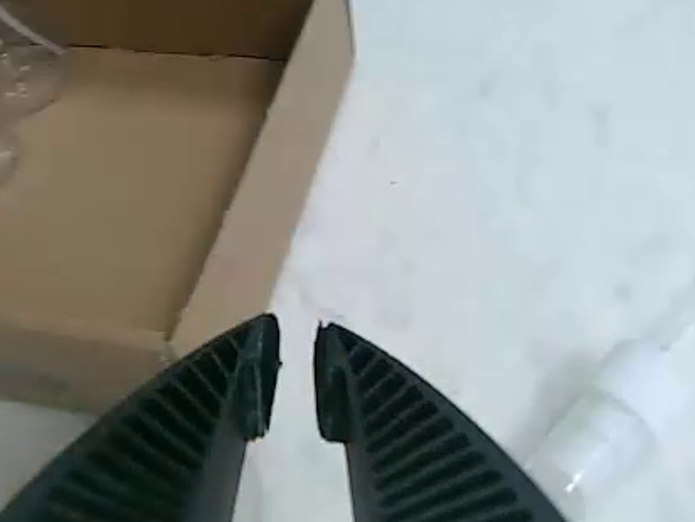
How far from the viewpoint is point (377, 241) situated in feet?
0.817

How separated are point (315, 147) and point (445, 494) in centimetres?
18.3

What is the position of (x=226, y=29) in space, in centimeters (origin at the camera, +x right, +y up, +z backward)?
(-4.7, 9.1, -29.6)

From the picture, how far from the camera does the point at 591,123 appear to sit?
271 millimetres

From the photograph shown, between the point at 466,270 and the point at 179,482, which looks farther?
the point at 466,270

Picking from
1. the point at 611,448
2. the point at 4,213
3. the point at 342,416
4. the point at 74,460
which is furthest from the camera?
the point at 4,213

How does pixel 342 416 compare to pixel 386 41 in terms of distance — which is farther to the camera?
pixel 386 41

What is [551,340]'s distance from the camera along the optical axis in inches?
8.69

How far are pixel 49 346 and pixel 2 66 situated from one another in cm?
17.6

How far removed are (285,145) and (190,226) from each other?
0.176 ft

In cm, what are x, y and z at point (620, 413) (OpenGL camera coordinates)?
(7.1, -4.0, -20.0)

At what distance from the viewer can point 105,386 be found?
194 millimetres

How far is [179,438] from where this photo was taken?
10.4 centimetres

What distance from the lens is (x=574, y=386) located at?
21.3cm

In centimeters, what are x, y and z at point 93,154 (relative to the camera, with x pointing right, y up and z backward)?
(-9.7, 4.1, -28.9)

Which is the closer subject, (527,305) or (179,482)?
(179,482)

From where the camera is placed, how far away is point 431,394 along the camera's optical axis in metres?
0.116

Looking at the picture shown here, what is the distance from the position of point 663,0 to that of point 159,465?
0.953ft

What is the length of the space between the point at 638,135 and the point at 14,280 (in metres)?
0.220

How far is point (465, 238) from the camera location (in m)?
0.246

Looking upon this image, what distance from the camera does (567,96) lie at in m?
0.281

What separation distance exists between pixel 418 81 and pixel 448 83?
0.012 metres

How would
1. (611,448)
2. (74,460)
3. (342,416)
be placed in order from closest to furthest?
(74,460)
(342,416)
(611,448)
